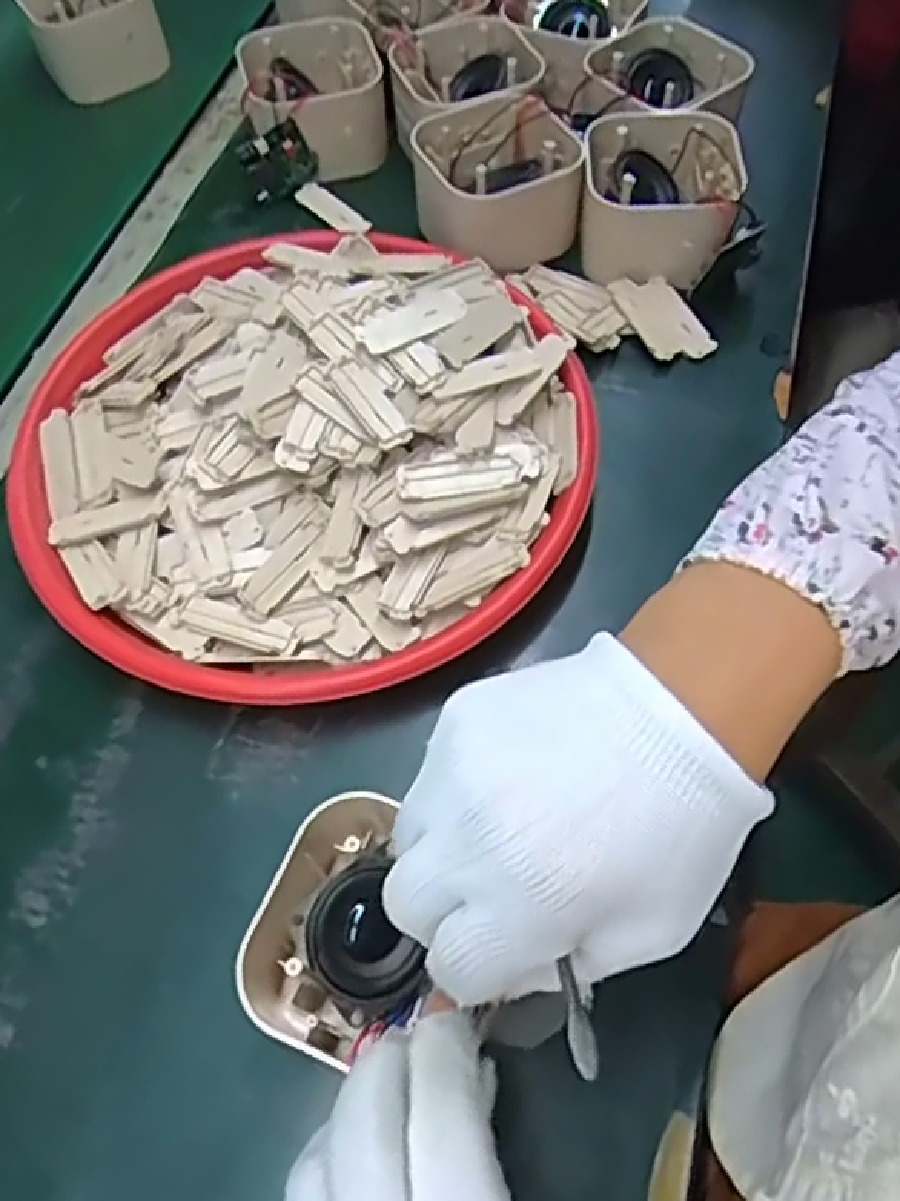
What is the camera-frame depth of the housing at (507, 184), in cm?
55.1
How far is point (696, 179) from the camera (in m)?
0.505
